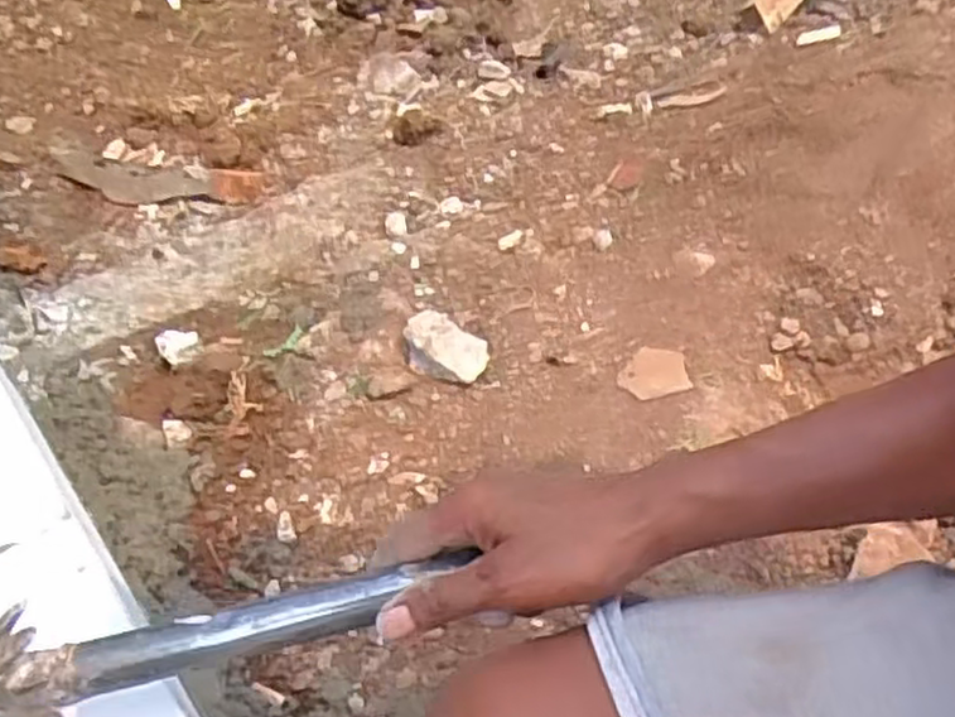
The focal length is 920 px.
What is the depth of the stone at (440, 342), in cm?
96.8
